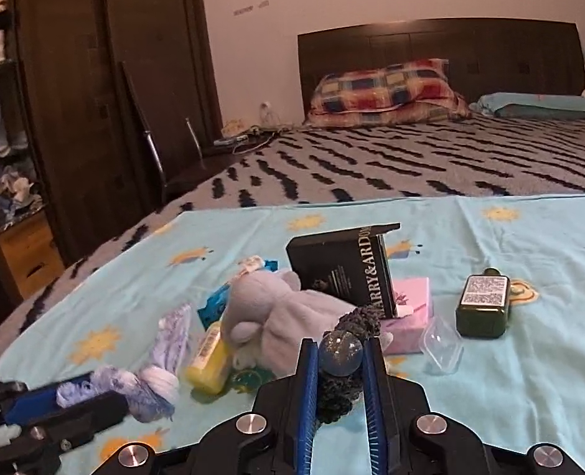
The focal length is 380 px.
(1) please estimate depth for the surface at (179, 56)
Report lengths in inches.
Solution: That's 72.1 in.
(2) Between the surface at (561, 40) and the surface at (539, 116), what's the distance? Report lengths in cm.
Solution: Around 61.1 cm.
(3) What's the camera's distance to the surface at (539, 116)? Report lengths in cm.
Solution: The depth is 127.6 cm.
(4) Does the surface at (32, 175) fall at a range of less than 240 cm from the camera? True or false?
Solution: true
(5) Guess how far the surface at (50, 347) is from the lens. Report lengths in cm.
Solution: 36.9 cm from the camera.
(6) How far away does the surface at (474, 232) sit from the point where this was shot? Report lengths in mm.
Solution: Maybe 434 mm.
